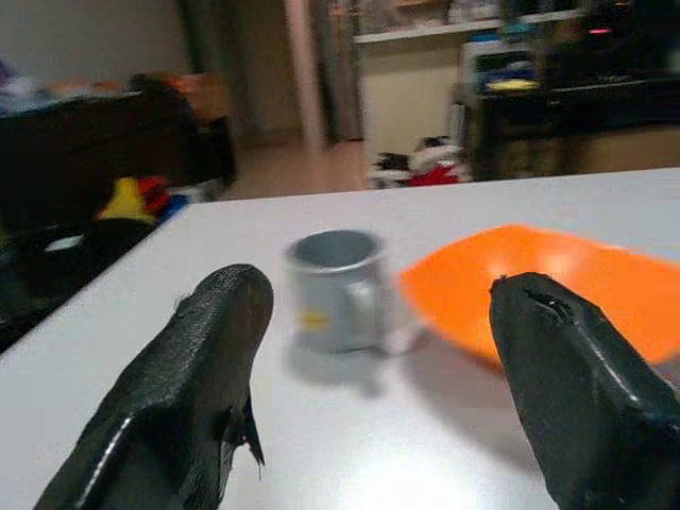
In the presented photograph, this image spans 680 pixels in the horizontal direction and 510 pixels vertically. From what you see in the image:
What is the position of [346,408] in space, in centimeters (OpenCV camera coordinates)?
(0.1, 10.2, 29.1)

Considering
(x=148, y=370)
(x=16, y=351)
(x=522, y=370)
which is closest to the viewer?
(x=148, y=370)

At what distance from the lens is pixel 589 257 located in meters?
0.350

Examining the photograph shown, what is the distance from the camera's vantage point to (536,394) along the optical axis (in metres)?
0.078

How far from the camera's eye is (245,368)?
84mm

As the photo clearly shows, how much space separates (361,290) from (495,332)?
0.662 ft

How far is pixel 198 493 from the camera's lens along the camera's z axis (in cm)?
6.4

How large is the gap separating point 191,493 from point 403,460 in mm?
215

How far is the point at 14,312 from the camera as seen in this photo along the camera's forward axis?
91.8cm

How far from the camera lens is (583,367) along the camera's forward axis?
0.065 meters

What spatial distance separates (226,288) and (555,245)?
1.152 ft

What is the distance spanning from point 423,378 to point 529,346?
0.239 meters

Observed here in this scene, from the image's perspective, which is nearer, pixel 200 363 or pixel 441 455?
pixel 200 363

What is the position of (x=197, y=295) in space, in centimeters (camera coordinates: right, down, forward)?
(-2.8, 0.7, 8.0)

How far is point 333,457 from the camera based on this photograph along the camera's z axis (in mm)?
257

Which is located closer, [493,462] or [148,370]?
[148,370]

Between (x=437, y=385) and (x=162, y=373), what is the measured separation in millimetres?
269

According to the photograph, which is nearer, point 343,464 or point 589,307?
point 589,307

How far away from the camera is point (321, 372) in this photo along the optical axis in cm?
32.2

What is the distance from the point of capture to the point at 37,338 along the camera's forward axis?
0.410 metres

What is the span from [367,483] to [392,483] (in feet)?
0.047

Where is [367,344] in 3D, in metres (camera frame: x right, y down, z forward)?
(0.017, 0.067, 0.329)

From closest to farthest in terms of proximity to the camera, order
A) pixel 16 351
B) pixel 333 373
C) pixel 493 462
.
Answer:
pixel 493 462 → pixel 333 373 → pixel 16 351
